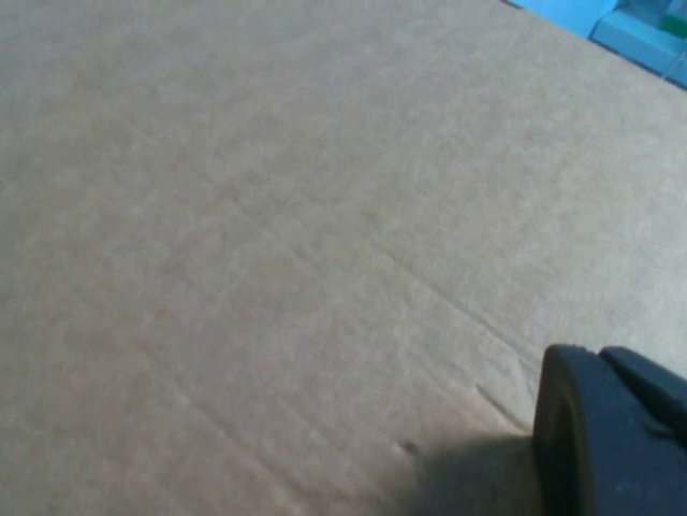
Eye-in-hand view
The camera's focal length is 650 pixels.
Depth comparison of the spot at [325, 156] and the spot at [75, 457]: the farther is the spot at [325, 156].
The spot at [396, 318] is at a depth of one hundred twenty-four millimetres.
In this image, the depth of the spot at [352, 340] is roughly one hundred nineteen millimetres.
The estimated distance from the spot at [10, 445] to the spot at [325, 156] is eighty-eight millimetres.
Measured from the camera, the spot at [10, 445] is ninety-eight millimetres away.
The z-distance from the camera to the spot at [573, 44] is two hundred nine millimetres.
